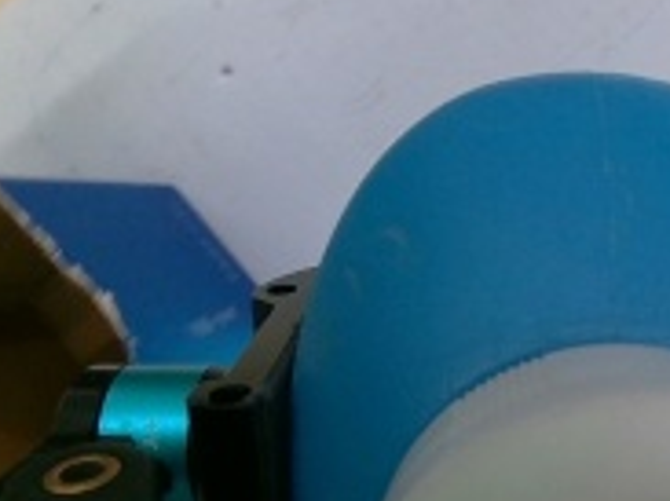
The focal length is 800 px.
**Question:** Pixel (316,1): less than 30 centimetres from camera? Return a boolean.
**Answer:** false

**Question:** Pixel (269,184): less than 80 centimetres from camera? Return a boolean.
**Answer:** true

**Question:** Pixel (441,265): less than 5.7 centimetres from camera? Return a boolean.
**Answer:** false

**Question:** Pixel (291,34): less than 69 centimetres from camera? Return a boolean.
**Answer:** true

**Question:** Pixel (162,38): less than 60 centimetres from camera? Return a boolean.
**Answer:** true

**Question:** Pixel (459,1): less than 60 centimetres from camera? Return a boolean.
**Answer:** true

